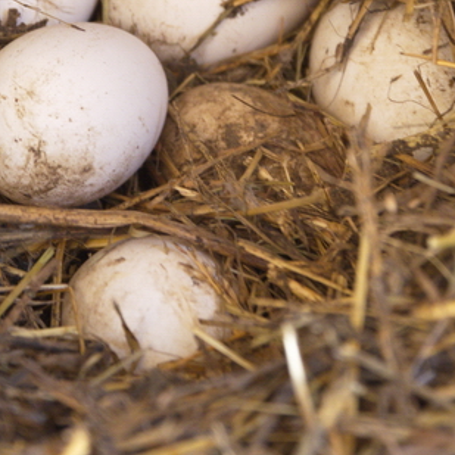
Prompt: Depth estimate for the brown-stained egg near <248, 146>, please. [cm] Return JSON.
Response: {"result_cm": 32.3}

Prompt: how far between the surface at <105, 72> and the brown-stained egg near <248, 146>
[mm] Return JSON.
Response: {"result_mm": 43}

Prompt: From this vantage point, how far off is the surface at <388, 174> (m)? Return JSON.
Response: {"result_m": 0.305}

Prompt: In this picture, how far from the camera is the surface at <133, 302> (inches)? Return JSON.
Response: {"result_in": 11.5}

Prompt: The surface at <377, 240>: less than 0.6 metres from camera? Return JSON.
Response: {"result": true}

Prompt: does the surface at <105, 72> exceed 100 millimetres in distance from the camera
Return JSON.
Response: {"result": true}

